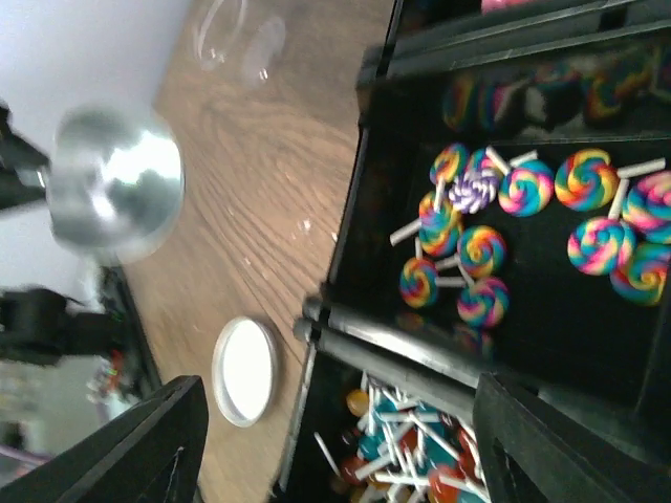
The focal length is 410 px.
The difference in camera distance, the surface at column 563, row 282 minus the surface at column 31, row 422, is -69.5 cm.
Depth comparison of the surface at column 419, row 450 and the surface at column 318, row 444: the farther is the surface at column 318, row 444.
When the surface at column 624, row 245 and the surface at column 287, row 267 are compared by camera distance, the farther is the surface at column 287, row 267.
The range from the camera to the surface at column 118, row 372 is 53.8 cm.
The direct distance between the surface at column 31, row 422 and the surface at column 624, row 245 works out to 111.8 cm.
